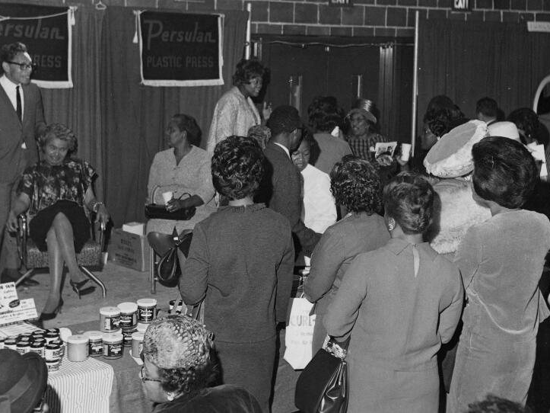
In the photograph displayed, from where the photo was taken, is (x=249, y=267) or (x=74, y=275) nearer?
(x=249, y=267)

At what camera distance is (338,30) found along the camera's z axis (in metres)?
8.30

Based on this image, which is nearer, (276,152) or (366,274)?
(366,274)

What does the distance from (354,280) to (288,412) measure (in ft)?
4.92

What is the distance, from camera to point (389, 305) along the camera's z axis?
113 inches

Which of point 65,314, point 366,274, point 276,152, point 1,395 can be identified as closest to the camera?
point 1,395

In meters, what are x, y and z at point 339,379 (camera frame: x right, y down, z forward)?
(0.25, 0.67, 3.06)

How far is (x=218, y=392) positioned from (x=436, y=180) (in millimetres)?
1741

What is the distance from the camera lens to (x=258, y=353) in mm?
3234

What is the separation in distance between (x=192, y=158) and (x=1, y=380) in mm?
3770

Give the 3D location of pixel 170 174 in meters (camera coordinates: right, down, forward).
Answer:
(-0.80, -0.24, 6.08)

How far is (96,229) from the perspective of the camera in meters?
6.92

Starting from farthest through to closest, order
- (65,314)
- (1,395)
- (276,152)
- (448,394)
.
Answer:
(65,314) → (276,152) → (448,394) → (1,395)

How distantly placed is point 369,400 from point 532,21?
739 centimetres

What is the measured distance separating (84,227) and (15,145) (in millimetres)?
1000

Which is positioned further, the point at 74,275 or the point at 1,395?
the point at 74,275

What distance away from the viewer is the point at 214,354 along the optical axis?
2516mm

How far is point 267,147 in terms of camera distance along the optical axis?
4395 mm

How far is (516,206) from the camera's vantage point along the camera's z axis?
308 centimetres

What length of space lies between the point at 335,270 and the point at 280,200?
37.8 inches

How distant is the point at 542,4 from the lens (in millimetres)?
9327

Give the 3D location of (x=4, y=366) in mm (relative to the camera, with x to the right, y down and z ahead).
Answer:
(-814, 483, 2411)

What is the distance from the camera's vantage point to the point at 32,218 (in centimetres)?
566
